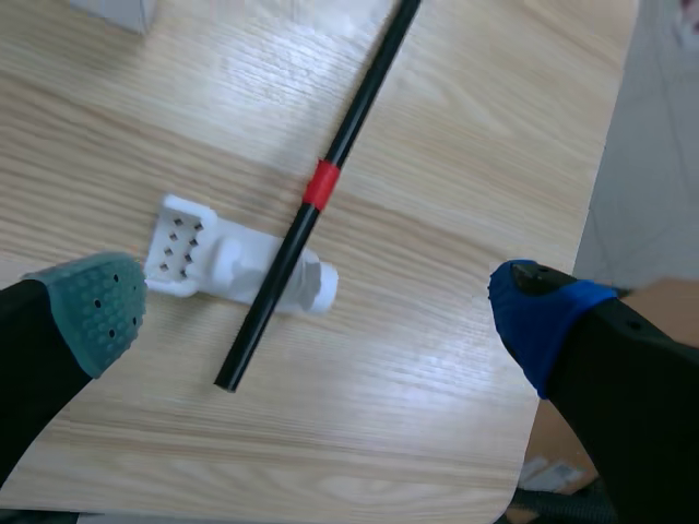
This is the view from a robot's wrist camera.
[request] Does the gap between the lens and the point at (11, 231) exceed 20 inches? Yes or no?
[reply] No
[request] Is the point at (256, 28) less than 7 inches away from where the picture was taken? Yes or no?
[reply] No
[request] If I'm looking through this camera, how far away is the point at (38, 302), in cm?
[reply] 8.2 centimetres
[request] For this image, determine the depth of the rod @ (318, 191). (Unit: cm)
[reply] 22.3 centimetres
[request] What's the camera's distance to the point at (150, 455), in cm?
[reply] 23.0 centimetres
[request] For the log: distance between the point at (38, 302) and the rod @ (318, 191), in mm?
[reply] 154 millimetres
